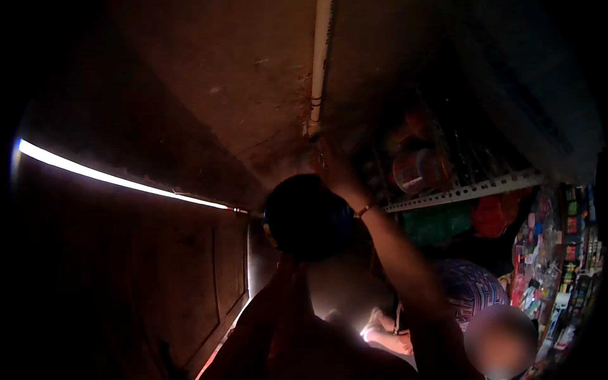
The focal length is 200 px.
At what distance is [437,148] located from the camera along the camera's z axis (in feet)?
1.15

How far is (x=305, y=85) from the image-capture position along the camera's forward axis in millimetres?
320

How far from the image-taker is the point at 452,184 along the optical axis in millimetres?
330

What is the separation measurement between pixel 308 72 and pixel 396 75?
8.69 inches

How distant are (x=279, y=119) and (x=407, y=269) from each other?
403mm

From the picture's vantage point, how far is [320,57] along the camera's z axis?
230 millimetres

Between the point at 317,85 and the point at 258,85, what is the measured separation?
10.3cm

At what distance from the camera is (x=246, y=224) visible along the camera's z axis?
125.3cm

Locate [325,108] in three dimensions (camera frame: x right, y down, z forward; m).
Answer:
(0.024, -0.210, 0.421)

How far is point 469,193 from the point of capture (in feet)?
0.95

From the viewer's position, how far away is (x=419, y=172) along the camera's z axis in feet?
1.54

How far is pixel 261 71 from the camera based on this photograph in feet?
0.81

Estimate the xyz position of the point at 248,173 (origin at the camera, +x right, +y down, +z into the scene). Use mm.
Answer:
(-243, -91, 685)

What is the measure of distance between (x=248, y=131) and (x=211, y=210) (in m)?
0.43

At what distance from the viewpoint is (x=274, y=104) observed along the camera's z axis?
350 millimetres

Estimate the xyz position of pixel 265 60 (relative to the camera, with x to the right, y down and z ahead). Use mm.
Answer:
(-71, -201, 227)
